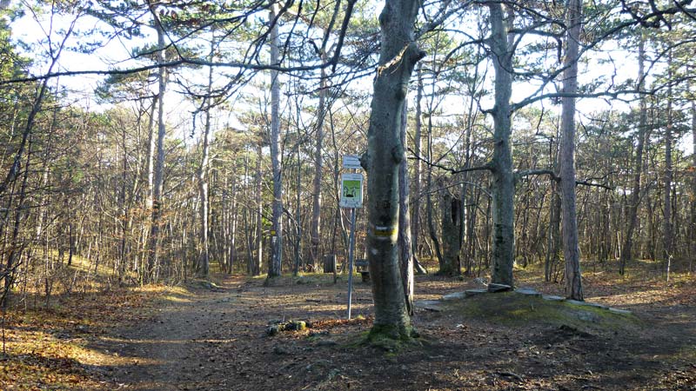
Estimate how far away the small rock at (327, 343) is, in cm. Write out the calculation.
Opposite edges: (316, 343), (336, 343)
Real span: about 28.0 cm
Span in the image = 336 - 316 = 20 px
Focal length: about 440 px
Depth = focal length * real span / span in the image = 440 * 28.0 / 20 = 616.0 cm
